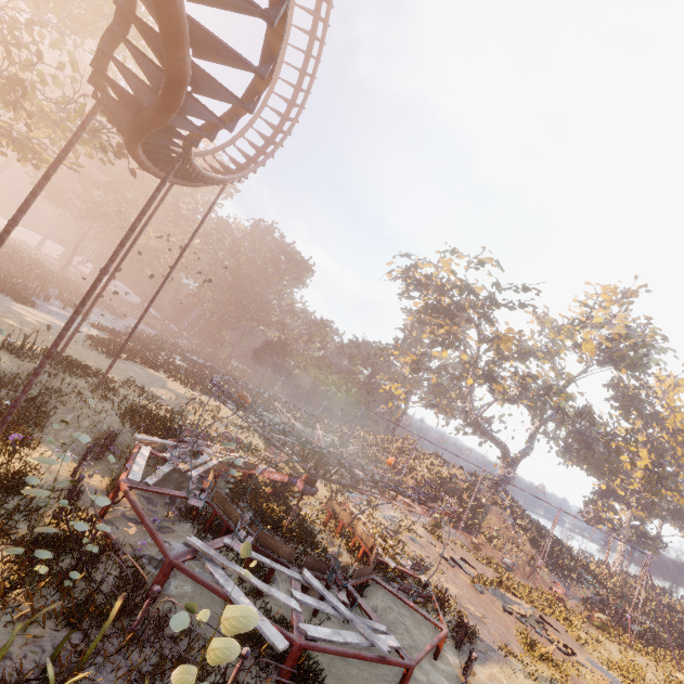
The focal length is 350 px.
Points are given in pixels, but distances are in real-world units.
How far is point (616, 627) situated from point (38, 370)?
3793 centimetres

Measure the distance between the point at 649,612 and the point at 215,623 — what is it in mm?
52467

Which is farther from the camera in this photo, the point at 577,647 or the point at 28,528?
the point at 577,647

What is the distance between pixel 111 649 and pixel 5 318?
21.1m

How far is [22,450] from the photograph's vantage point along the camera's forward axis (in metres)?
9.53

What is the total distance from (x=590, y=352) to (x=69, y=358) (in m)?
50.4

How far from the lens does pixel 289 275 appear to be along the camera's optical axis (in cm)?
6775

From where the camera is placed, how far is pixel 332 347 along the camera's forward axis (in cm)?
7407

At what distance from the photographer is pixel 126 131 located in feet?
26.6

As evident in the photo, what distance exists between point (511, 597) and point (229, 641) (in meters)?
21.2

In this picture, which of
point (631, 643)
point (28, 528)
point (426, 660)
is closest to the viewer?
point (28, 528)

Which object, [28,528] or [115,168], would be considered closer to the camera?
[28,528]

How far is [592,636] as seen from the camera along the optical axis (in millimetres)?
20829

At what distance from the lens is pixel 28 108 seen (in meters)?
17.4

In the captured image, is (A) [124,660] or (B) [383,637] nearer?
(A) [124,660]

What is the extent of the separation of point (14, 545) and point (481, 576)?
73.6 feet

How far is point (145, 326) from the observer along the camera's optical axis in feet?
204

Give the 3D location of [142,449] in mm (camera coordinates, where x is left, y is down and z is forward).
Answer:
(6828, 3683, 11899)

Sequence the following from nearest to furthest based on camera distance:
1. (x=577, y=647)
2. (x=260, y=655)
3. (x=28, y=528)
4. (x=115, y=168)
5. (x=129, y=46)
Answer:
(x=129, y=46)
(x=260, y=655)
(x=28, y=528)
(x=577, y=647)
(x=115, y=168)

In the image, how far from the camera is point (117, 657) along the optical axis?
5886 millimetres

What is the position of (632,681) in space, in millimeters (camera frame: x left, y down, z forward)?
(-14061, 16424, 16623)

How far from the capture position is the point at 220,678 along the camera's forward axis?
600 cm

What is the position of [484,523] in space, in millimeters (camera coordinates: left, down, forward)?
(-14099, 17976, 34240)
